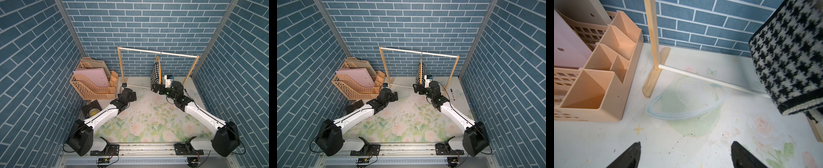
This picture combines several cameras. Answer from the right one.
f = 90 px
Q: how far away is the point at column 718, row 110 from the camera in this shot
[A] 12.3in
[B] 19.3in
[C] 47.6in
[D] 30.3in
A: A
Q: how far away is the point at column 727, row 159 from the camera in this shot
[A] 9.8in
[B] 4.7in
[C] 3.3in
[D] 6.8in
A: A
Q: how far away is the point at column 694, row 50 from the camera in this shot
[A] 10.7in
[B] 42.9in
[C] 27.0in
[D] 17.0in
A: D
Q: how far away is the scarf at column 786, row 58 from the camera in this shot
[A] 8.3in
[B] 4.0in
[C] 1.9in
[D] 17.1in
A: A
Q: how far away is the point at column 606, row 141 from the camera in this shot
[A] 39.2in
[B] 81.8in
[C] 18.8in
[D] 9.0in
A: D
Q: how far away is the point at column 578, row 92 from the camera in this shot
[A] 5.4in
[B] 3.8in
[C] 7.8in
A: C
